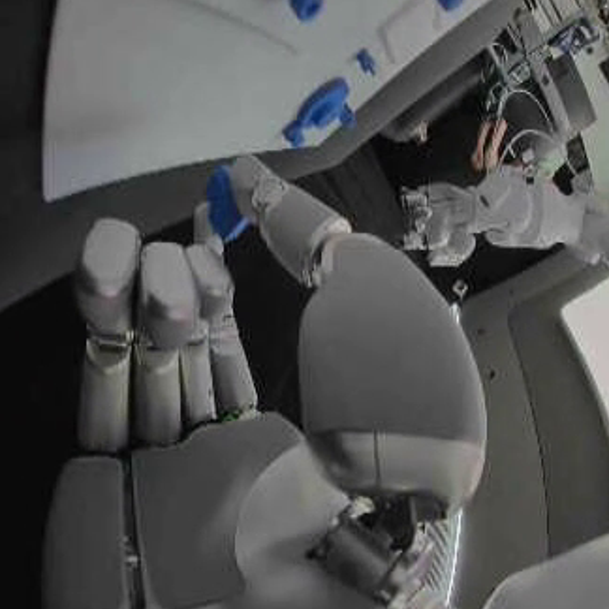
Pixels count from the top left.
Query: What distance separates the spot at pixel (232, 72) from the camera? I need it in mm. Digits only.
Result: 115
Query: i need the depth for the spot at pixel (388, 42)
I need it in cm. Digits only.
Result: 17.6
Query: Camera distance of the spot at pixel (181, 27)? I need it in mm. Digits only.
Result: 67
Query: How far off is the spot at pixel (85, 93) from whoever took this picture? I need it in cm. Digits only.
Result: 5.9
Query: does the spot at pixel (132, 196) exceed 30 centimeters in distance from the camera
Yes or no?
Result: No
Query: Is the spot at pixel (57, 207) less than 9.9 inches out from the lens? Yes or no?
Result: Yes
